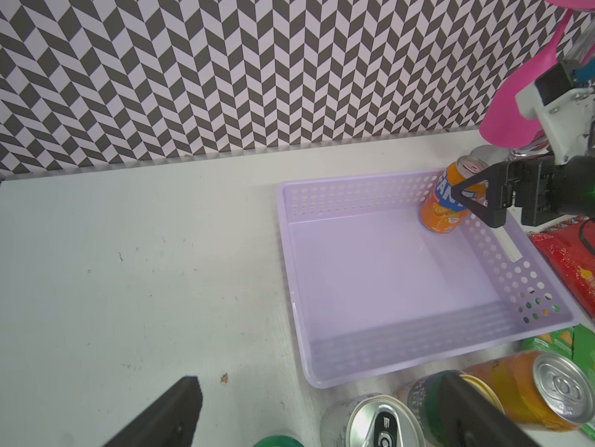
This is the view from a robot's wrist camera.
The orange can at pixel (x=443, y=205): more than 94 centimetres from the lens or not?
Nope.
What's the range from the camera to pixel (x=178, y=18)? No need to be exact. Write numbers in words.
Thirty-eight centimetres.
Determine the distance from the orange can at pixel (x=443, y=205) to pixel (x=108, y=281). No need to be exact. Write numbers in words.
Fifty-one centimetres.
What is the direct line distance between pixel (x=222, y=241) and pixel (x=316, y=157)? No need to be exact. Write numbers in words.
Twenty-six centimetres.
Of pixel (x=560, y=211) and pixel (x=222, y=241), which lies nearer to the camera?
Pixel (x=560, y=211).
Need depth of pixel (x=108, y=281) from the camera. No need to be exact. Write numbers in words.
Thirty-seven centimetres.
